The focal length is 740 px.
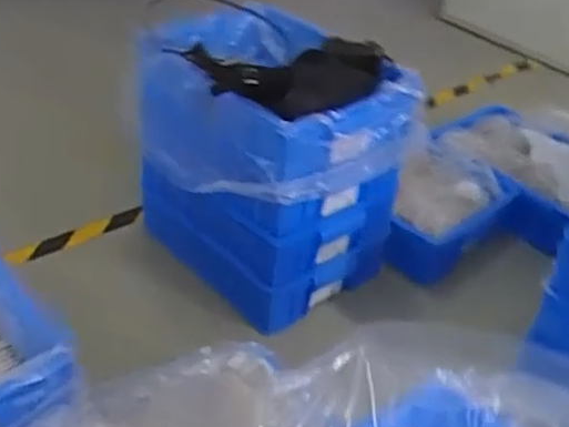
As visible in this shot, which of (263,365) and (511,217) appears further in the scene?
(511,217)

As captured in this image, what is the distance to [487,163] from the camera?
61.85 inches

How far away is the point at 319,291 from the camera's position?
134.4cm

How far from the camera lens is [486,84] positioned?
7.456 feet

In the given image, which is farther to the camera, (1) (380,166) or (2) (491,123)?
(2) (491,123)

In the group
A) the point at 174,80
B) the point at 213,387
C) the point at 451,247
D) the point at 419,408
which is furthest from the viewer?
the point at 451,247

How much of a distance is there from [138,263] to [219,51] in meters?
0.454

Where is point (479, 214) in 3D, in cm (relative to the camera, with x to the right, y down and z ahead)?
(39.5, 0.2, 148.6)

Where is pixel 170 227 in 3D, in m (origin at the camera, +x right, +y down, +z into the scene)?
(-0.215, 0.027, 1.396)

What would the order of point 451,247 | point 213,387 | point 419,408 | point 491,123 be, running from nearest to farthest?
point 419,408 → point 213,387 → point 451,247 → point 491,123

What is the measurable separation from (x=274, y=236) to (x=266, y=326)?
23.8cm

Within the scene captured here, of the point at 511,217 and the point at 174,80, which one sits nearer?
the point at 174,80

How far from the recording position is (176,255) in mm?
1449

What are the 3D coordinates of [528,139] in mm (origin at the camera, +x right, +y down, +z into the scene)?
(540, -165, 1622)

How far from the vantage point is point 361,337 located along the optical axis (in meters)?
0.705

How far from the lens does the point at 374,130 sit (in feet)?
3.874

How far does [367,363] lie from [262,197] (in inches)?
19.02

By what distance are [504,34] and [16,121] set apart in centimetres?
166.6

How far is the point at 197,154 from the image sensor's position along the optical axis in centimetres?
122.1

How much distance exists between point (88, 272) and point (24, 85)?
0.454m

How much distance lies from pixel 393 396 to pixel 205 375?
1.369 ft

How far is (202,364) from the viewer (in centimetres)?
105.6

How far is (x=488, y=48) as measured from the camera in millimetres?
2625
